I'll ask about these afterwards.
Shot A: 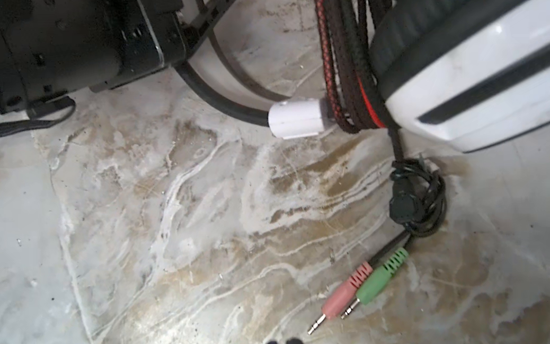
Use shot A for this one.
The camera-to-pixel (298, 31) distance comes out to 23.6 cm.
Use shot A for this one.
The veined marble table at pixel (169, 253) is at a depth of 23.0 cm.
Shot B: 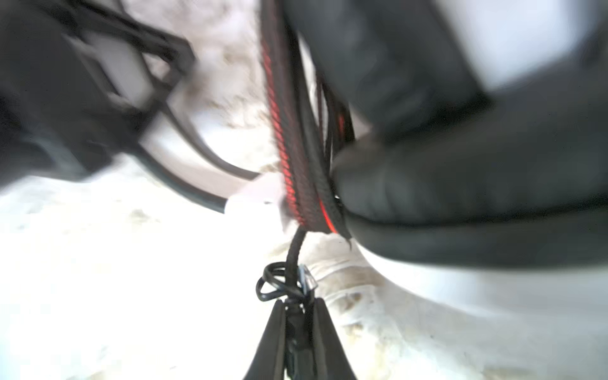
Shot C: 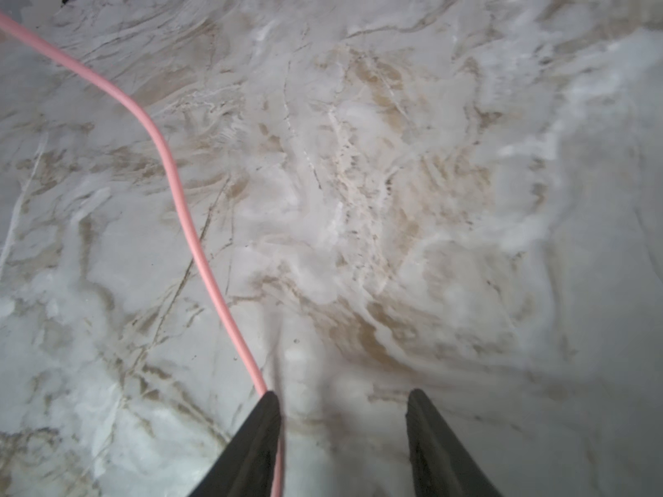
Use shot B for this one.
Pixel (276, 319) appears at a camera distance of 7.9 cm.
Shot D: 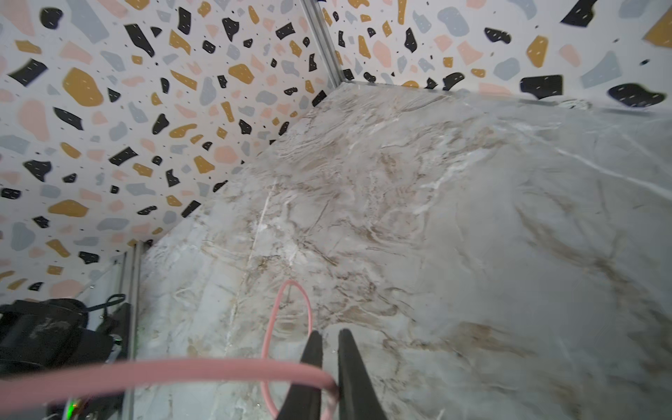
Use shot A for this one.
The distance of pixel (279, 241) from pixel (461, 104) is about 13.5 cm.
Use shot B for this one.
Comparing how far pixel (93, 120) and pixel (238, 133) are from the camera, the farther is pixel (238, 133).
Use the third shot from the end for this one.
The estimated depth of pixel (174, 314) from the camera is 14.9 cm.
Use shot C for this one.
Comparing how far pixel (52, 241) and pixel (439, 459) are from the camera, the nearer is pixel (439, 459).
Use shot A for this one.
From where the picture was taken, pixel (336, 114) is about 15.8 cm away.
